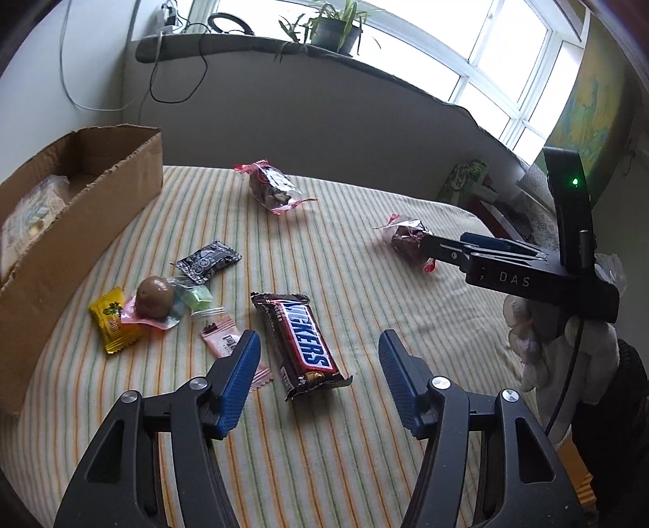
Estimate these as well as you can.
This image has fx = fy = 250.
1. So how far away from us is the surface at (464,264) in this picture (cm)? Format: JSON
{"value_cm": 15.4}
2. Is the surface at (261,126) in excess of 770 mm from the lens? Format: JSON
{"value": false}
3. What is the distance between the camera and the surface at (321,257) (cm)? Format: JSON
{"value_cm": 21.6}
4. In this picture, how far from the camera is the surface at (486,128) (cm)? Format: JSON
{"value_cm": 141.1}
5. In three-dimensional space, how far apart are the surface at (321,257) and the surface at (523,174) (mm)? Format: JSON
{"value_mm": 1241}
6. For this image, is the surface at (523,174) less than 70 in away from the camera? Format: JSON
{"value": true}
